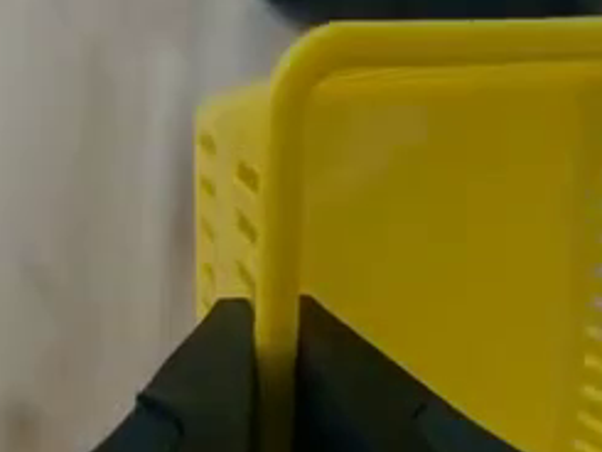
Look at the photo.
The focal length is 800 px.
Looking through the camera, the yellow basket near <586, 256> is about 178 mm away.
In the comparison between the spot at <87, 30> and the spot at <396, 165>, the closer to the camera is the spot at <396, 165>.
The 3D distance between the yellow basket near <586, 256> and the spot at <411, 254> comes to 39 mm.
